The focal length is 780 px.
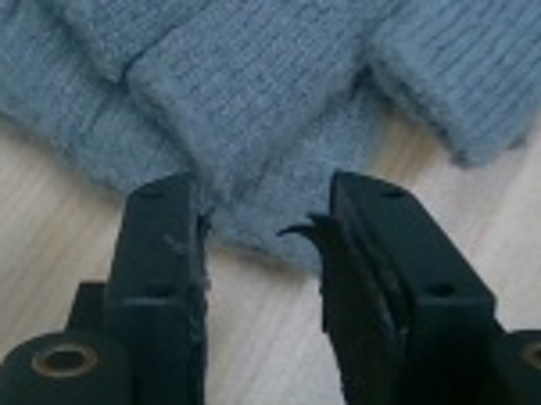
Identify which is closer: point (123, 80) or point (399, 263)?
point (399, 263)

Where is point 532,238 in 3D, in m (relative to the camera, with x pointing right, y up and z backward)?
(0.051, -0.007, -0.156)

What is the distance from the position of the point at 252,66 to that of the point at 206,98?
10 millimetres

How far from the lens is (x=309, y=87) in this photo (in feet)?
0.46

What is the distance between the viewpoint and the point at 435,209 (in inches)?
5.94

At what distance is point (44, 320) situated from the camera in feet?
0.42

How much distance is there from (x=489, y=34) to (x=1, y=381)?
105 millimetres

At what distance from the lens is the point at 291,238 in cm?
13.6

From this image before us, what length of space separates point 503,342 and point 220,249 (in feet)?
0.23

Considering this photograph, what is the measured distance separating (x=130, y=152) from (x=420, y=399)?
7.0 cm

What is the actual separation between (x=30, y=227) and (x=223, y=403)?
0.149ft

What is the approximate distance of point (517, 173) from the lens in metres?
0.16

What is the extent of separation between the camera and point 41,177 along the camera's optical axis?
0.434 ft

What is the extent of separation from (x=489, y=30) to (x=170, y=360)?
9.0 cm

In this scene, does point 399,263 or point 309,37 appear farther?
point 309,37

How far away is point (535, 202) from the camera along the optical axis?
0.16 meters

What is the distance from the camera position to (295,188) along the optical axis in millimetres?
138

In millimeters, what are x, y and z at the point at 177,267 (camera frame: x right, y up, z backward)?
(-10, -7, -85)

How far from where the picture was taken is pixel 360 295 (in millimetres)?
91

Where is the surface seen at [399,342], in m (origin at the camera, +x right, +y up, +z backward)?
(0.013, -0.014, -0.081)

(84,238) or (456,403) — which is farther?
(84,238)
